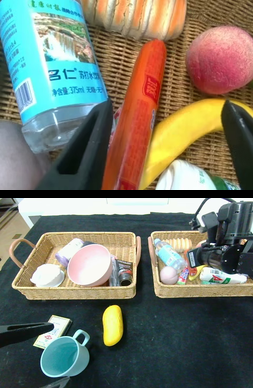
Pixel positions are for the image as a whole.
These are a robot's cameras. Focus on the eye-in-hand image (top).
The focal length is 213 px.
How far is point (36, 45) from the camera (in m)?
0.138
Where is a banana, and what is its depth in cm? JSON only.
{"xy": [197, 132], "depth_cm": 19.5}
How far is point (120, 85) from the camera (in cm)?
21.9
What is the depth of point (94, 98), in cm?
15.1
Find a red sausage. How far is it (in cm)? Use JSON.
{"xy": [139, 129], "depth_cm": 15.9}
